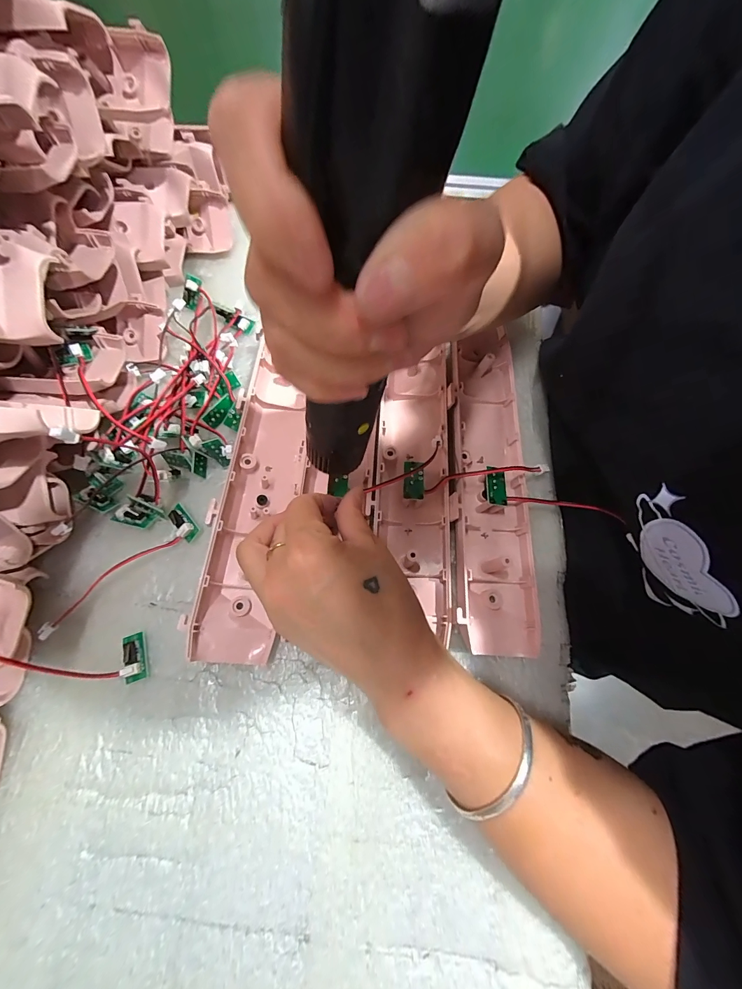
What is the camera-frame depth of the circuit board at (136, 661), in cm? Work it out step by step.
Edge pixels: (133, 634), (136, 682)
Physical size across the view: about 3.1 cm
Apparent size = sqrt((136 - 133)^2 + (682 - 634)^2) = 48 px
Focal length: about 360 px
Distance = focal length * physical size / apparent size = 360 * 3.1 / 48 = 23.2 cm
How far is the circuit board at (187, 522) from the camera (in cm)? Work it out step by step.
Edge pixels: (172, 509), (195, 538)
Physical size across the view: about 2.8 cm
Apparent size = sqrt((195 - 172)^2 + (538 - 509)^2) = 37 px
Distance = focal length * physical size / apparent size = 360 * 2.8 / 37 = 27.2 cm
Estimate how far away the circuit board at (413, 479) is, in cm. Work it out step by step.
Edge pixels: (412, 459), (411, 499)
Physical size across the view: about 2.9 cm
Apparent size = sqrt((412 - 411)^2 + (499 - 459)^2) = 40 px
Distance = focal length * physical size / apparent size = 360 * 2.9 / 40 = 26.1 cm
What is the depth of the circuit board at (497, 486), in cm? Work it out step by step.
Edge pixels: (496, 470), (501, 505)
Physical size across the view: about 2.5 cm
Apparent size = sqrt((501 - 496)^2 + (505 - 470)^2) = 35 px
Distance = focal length * physical size / apparent size = 360 * 2.5 / 35 = 25.7 cm
